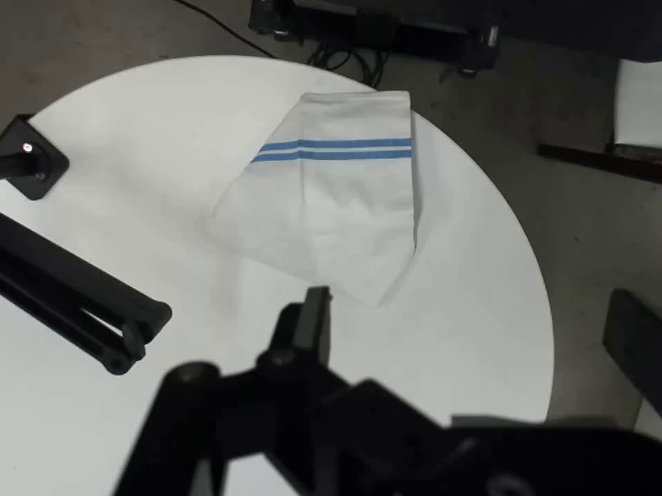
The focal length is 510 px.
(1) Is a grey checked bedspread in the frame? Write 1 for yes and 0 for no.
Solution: 0
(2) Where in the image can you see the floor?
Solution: (584, 242)
